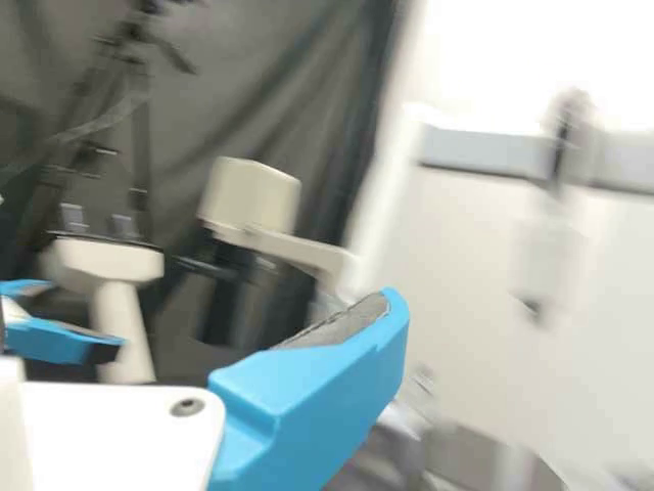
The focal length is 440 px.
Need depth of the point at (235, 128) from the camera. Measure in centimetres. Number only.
113.9
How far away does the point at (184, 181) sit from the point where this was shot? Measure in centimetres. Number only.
108.0
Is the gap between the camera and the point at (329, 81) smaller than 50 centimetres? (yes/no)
No.
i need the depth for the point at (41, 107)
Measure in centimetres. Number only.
90.7
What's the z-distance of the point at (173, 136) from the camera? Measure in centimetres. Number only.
105.3
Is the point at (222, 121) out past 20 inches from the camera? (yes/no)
Yes.
